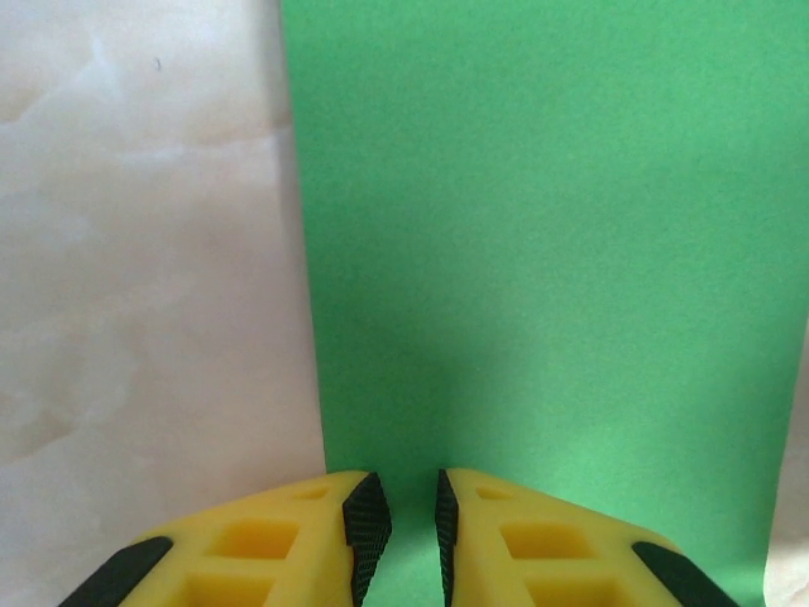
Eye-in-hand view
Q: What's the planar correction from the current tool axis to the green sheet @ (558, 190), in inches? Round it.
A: right by 1 in, up by 2 in
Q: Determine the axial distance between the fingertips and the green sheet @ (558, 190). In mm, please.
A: 10 mm
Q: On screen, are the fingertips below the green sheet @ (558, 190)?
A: yes
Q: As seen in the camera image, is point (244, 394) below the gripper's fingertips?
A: no
